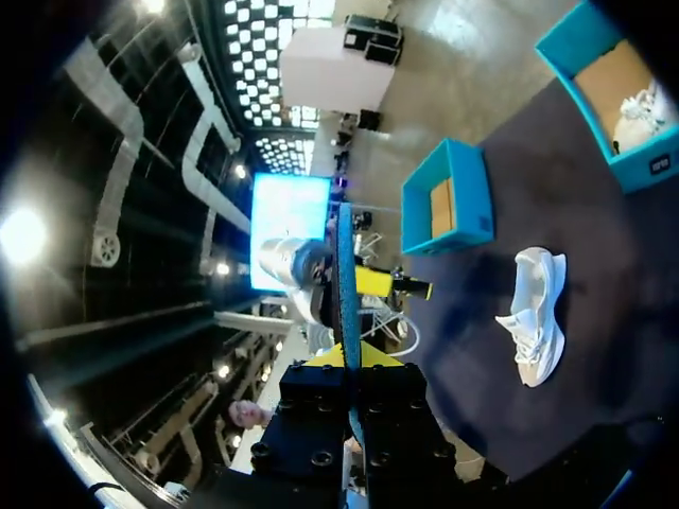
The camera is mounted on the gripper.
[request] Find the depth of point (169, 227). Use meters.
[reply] 4.042 m
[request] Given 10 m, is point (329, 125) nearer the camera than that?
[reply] yes
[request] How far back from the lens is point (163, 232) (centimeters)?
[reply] 389.0 cm
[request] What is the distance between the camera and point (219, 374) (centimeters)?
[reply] 549.8 cm
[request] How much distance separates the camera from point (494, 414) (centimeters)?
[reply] 40.6 cm
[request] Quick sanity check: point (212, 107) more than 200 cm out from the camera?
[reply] yes
